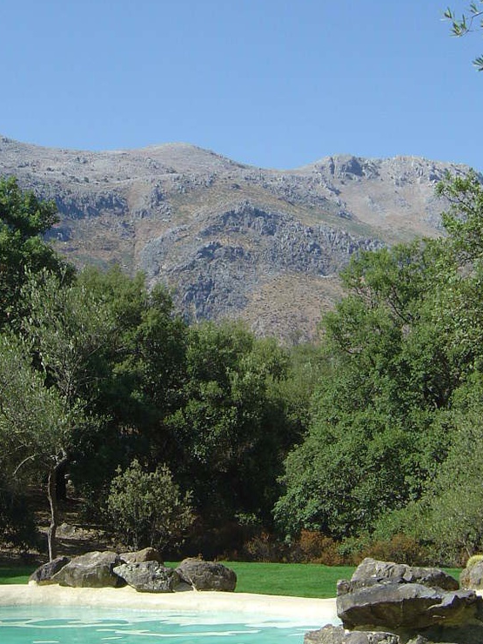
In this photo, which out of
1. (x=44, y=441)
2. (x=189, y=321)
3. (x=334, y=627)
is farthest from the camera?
(x=189, y=321)

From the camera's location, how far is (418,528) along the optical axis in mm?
26484

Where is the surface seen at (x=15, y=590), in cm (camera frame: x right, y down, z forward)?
(-489, 579, 2135)

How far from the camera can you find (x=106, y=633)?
1827cm

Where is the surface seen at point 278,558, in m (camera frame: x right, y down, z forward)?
(1.20, 7.66, 31.76)

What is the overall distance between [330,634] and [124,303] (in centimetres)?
2589

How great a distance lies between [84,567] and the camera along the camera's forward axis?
71.7ft

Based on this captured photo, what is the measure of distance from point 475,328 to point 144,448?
21.5 meters

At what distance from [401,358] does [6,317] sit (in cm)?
1355

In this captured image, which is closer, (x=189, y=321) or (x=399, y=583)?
(x=399, y=583)

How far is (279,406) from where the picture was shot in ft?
123

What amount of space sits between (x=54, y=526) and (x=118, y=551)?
326cm

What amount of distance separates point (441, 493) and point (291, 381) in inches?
581

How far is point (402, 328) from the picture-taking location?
33.0 metres

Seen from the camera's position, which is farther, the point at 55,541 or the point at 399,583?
the point at 55,541

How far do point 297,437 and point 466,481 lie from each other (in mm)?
14106

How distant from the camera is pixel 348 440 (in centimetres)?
3068

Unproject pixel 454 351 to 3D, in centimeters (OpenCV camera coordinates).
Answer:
(375, 52, 1683)

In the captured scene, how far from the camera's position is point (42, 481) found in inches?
1192

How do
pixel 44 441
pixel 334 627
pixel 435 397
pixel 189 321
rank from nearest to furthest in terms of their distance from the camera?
pixel 334 627
pixel 44 441
pixel 435 397
pixel 189 321

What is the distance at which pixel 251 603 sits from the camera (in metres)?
18.9

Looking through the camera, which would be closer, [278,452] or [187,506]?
[187,506]

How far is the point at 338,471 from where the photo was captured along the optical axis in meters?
30.5
